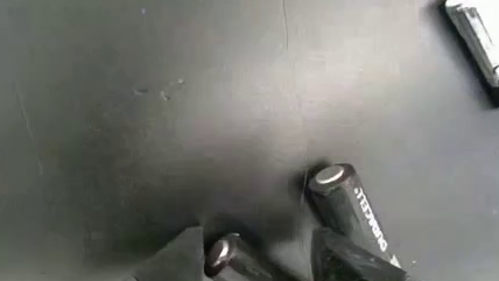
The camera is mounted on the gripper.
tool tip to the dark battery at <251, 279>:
1 centimeter
